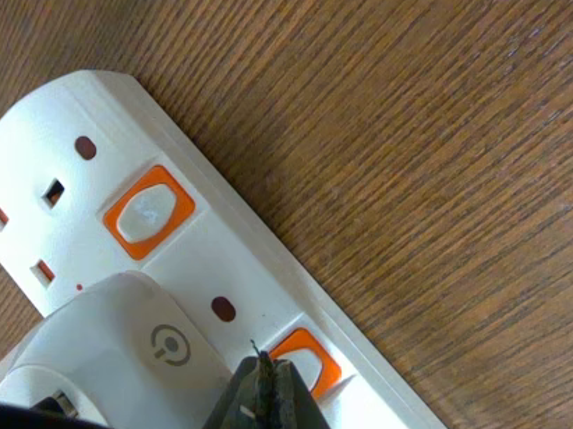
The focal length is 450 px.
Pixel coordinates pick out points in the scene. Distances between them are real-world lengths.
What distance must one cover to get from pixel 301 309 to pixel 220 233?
0.089ft

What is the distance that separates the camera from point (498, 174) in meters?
0.108

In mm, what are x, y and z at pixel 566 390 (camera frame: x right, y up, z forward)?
(68, -43, 112)

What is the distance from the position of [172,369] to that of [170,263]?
3.1cm

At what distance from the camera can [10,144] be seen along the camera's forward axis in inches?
4.80

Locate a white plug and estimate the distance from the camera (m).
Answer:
(120, 355), 0.084 m

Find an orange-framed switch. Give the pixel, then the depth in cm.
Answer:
(307, 360), 10.9 cm

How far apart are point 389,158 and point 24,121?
0.097 metres

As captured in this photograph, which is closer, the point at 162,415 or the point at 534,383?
the point at 162,415

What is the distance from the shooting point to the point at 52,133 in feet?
0.383

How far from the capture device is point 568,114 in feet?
0.331

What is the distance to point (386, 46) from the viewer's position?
11.1cm

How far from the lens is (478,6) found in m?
0.102

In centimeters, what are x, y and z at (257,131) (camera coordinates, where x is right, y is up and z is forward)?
(-0.8, 2.3, 12.6)

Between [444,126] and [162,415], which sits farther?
[444,126]

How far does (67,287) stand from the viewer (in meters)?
0.125

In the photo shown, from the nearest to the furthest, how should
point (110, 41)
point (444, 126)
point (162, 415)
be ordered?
point (162, 415) → point (444, 126) → point (110, 41)

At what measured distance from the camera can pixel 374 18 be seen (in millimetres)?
110

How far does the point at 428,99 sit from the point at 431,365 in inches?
2.73
